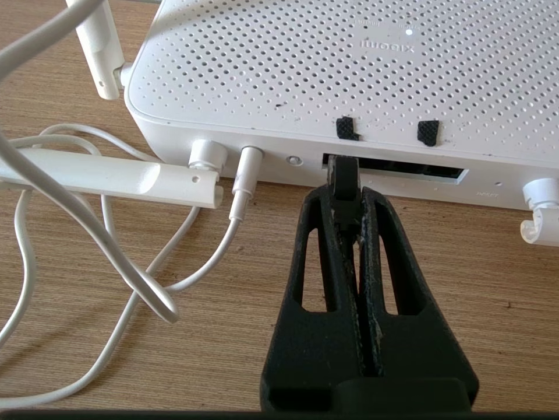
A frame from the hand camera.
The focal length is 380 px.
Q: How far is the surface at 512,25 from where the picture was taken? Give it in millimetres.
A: 142 millimetres.
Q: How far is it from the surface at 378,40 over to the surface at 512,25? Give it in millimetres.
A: 55 millimetres.
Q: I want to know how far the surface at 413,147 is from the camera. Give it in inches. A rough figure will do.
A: 5 inches.
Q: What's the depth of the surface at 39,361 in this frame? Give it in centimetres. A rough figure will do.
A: 13 centimetres.
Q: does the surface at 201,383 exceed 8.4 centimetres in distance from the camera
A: Yes.
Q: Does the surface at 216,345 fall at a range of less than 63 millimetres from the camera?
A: No.
